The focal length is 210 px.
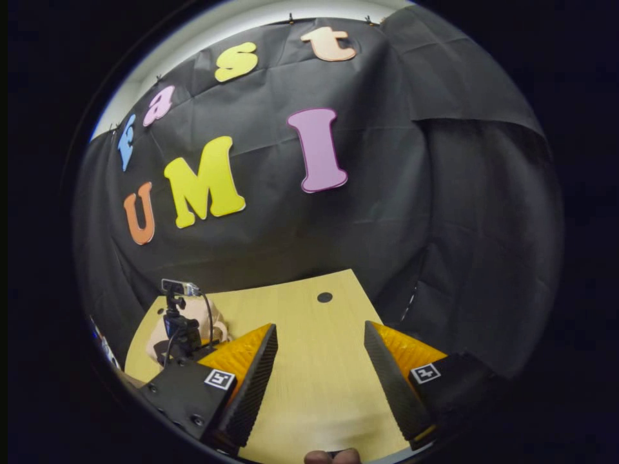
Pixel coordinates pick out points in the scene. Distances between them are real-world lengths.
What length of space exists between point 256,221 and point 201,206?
0.24 meters

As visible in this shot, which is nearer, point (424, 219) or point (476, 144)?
point (476, 144)

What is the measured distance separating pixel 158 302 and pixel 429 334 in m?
1.42

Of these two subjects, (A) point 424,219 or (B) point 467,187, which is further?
(A) point 424,219

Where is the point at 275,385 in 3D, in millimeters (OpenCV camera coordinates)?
(-86, 407, 349)

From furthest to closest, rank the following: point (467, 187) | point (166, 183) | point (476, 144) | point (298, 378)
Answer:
point (166, 183) > point (467, 187) > point (476, 144) > point (298, 378)

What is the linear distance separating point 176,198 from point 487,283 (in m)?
1.29

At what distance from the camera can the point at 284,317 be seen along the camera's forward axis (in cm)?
59.5

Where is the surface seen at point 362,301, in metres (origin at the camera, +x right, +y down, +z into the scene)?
(0.161, 0.244, 0.589)

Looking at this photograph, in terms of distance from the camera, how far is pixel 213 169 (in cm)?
66.6

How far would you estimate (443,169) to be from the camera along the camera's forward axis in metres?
0.66

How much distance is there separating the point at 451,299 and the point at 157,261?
4.563 feet

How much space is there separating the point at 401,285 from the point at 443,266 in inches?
8.91

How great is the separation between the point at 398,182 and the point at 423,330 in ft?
2.87

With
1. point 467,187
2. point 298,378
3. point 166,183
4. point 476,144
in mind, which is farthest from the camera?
point 166,183

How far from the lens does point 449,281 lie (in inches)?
28.27

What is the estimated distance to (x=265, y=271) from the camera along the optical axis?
792mm

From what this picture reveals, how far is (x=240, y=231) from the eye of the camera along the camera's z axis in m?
0.73

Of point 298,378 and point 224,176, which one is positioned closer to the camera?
point 298,378

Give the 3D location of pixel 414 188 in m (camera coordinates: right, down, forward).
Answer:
(0.407, -0.195, 0.712)

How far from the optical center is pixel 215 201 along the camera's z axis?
0.70 m

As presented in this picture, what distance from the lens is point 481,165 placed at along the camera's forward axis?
490 mm

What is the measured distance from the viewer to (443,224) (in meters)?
0.72
